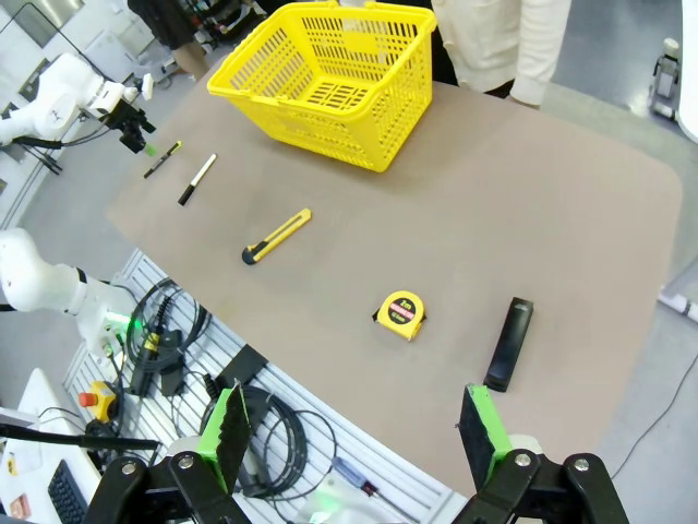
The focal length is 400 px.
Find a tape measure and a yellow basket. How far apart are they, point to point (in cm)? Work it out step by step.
Tape measure: at (400, 313), depth ≈ 53.5 cm
Yellow basket: at (333, 79), depth ≈ 78.2 cm
Offset in the image plane ≈ 47.9 cm
Depth offset = 78.2 − 53.5 = 24.7 cm
Total distance = √(offset in the image plane² + depth offset²) = √(47.9² + 24.7²) = 53.9 cm
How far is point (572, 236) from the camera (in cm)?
51.4
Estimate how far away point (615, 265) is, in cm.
47.6
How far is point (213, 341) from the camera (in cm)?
82.8
